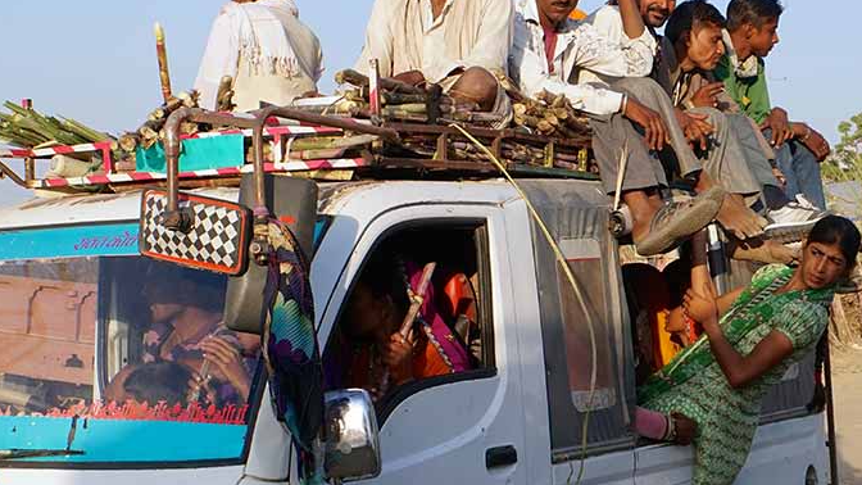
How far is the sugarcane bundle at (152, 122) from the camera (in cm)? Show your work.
Edge pixels: (115, 156), (196, 98)
True size ≈ 31.2 cm
Size in pixels = √((196 - 115)² + (156 - 98)²) = 100 px
Focal length ≈ 1410 px
Depth = focal length × true size / size in pixels = 1410 × 31.2 / 100 = 439.9 cm
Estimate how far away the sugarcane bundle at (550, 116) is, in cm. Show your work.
Edge pixels: (513, 113), (587, 119)
True size ≈ 28.5 cm
Size in pixels = √((587 - 513)² + (119 - 113)²) = 74 px
Depth = focal length × true size / size in pixels = 1410 × 28.5 / 74 = 543.0 cm
